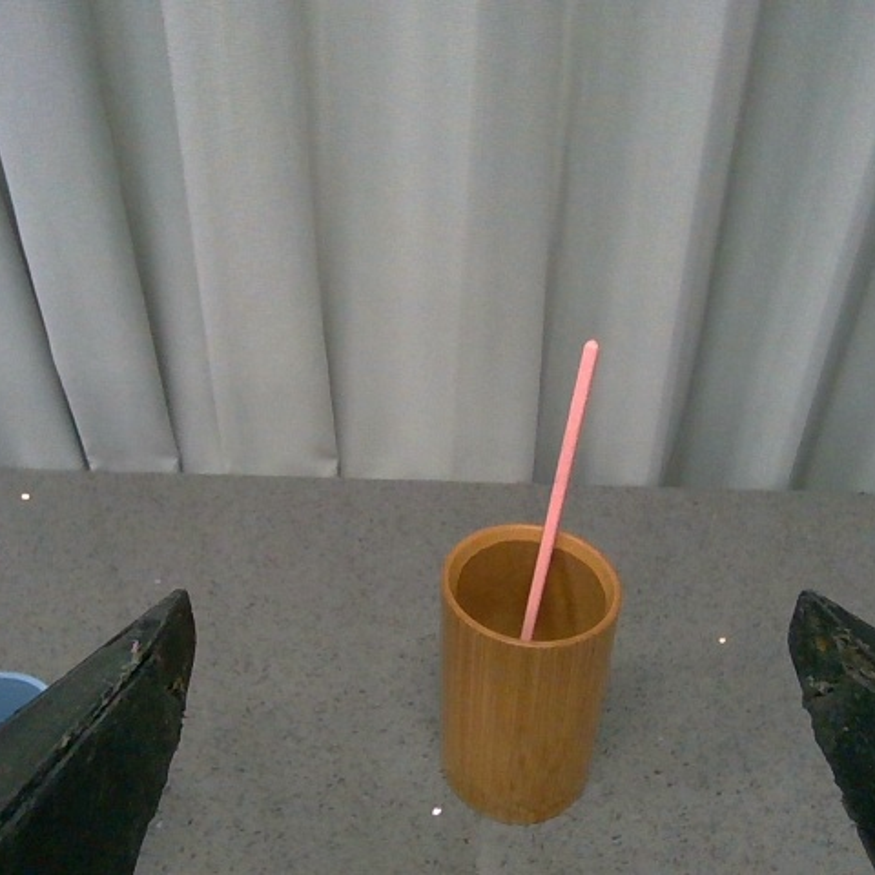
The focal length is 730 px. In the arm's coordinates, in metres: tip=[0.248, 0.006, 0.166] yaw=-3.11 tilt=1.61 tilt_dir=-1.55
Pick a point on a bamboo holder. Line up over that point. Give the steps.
Bamboo holder: at (525, 710)
Spot straight below the gripper: below the image
Gap right in the image: about 0.034 m
Gap up in the image: about 0.149 m
Image right, in the arm's axes = (cos(yaw), sin(yaw)) = (cos(-3.11), sin(-3.11)) = (-1.000, -0.032)
Image up, in the arm's axes = (-sin(yaw), cos(yaw)) = (0.032, -1.000)
Move = gap right * image right + gap up * image up = 0.034 * (-1.000, -0.032) + 0.149 * (0.032, -1.000) = (-0.029, -0.150) m
Goal = tip + move = (0.248, 0.006) + (-0.029, -0.150) = (0.219, -0.144) m
Distance to move = sqrt((-0.029)^2 + (-0.150)^2) = 0.153 m
Lined up to begin with (within 0.02 m)? 0.153 >= 0.02, so no
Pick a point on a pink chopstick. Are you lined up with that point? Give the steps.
Pink chopstick: at (560, 493)
Spot straight below the gripper: below the image
Gap right in the image: about 0.057 m
Gap up in the image: about 0.221 m
Image right, in the arm's axes = (cos(yaw), sin(yaw)) = (cos(-3.11), sin(-3.11)) = (-1.000, -0.032)
Image up, in the arm's axes = (-sin(yaw), cos(yaw)) = (0.032, -1.000)
Move = gap right * image right + gap up * image up = 0.057 * (-1.000, -0.032) + 0.221 * (0.032, -1.000) = (-0.050, -0.223) m
Goal = tip + move = (0.248, 0.006) + (-0.050, -0.223) = (0.198, -0.217) m
Distance to move = sqrt((-0.050)^2 + (-0.223)^2) = 0.229 m
Lined up (within 0.02 m)? 0.229 >= 0.02, so no
